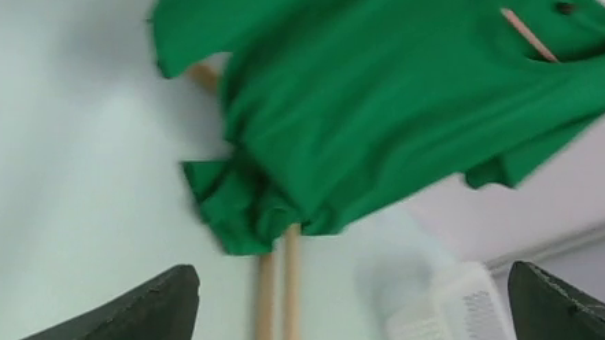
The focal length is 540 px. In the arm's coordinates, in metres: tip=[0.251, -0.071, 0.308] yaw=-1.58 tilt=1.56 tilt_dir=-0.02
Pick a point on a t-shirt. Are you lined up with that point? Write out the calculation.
T-shirt: pixel (379, 78)
Going straight down, the gripper lands: below the image
Offset right in the image ≈ 0.151 m
Offset up in the image ≈ 0.317 m
Image right, in the arm's axes = (cos(yaw), sin(yaw)) = (cos(-1.58), sin(-1.58)) = (-0.009, -1.000)
Image up, in the arm's axes = (-sin(yaw), cos(yaw)) = (1.000, -0.009)
Move = offset right × image right + offset up × image up = 0.151 × (-0.009, -1.000) + 0.317 × (1.000, -0.009) = (0.316, -0.154) m
New position = tip + move = (0.251, -0.071) + (0.316, -0.154) = (0.567, -0.225) m
Length of the move = √(0.316² + (-0.154)²) = 0.352 m
Lined up (within 0.02 m)? 0.352 ≥ 0.02, so no
